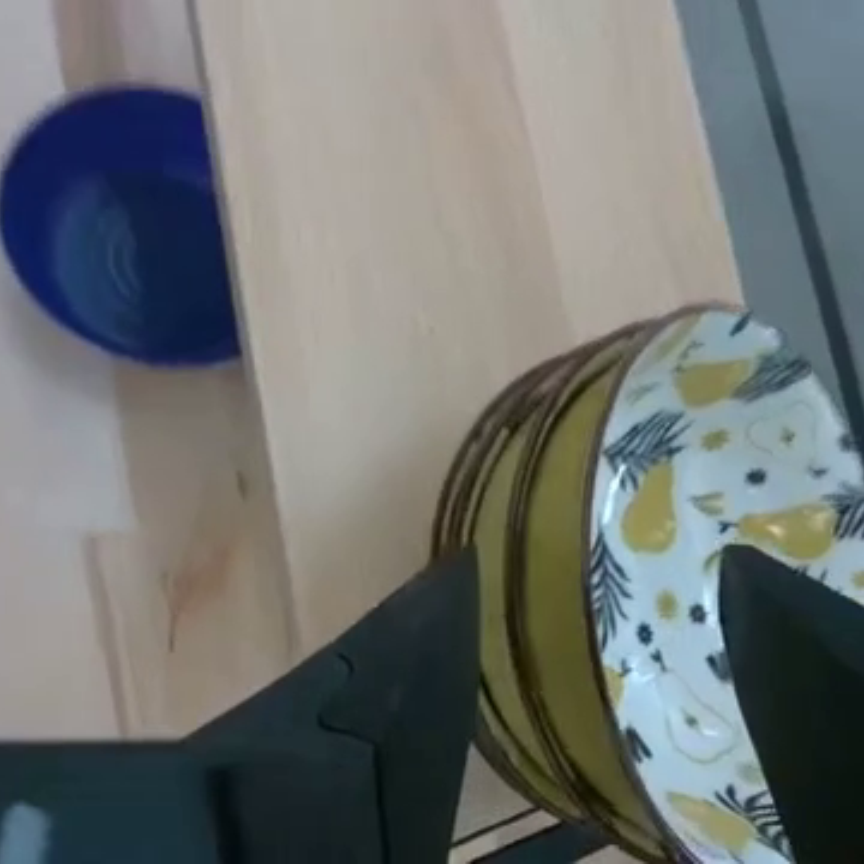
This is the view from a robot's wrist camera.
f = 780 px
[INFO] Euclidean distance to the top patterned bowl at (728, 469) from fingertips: 4 inches
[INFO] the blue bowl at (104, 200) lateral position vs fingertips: 8 inches to the left
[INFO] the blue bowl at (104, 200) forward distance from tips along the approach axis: 10 inches
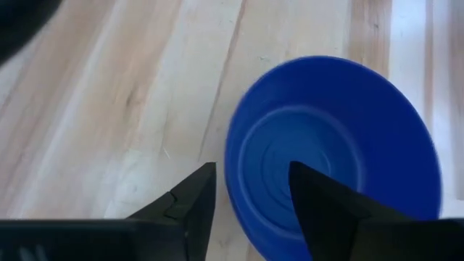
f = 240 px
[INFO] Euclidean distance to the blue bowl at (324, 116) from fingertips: 3 inches
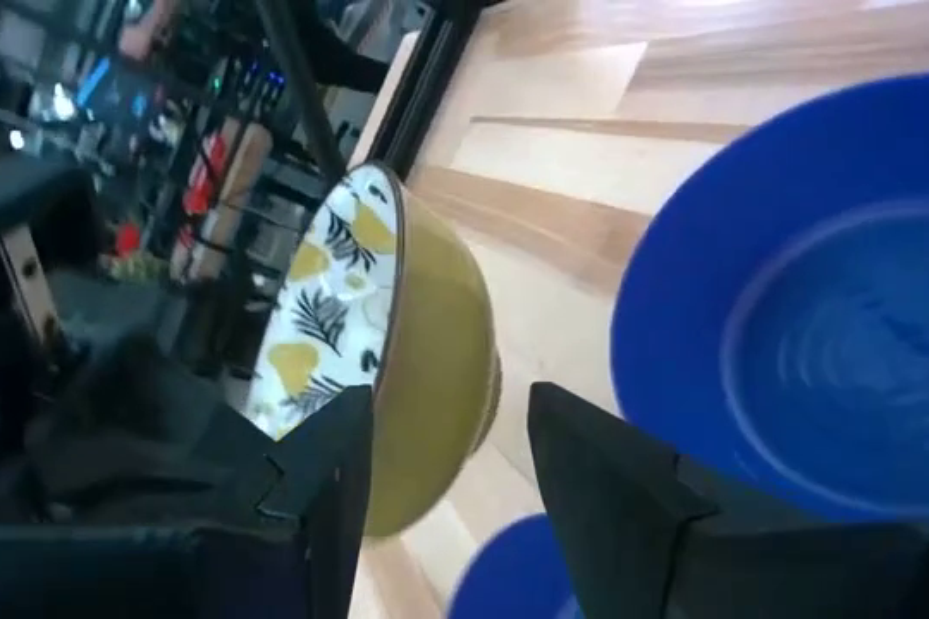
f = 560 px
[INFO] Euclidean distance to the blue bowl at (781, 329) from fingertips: 6 inches
